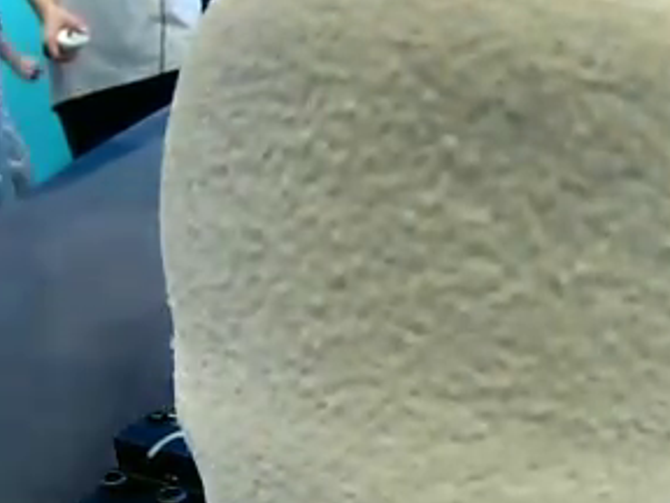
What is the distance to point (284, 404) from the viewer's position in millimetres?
54

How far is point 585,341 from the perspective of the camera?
0.138ft

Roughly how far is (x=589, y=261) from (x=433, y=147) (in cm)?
1.8

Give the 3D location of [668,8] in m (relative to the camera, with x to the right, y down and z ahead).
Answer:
(0.032, -0.025, 0.036)

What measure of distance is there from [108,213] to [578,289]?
338mm

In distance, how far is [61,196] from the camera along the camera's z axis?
1.219 ft

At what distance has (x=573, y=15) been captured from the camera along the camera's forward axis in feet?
0.123

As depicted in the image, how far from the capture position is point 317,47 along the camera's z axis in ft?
0.149

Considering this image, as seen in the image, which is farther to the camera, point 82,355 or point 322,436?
point 82,355

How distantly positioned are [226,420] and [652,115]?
0.192 feet

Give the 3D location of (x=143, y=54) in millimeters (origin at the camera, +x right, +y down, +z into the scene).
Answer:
(-435, -396, 938)

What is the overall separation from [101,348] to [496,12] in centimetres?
20.5

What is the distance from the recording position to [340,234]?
1.86 inches

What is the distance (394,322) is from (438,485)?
0.018 metres

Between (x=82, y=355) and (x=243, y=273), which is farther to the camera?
(x=82, y=355)

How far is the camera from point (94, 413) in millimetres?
161

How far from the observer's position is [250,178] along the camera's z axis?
0.169 ft

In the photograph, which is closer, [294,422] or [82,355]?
[294,422]

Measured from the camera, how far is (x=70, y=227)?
311 millimetres

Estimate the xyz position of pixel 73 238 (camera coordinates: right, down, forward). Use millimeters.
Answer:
(-178, -5, 295)

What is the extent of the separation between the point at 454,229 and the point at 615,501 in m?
0.036
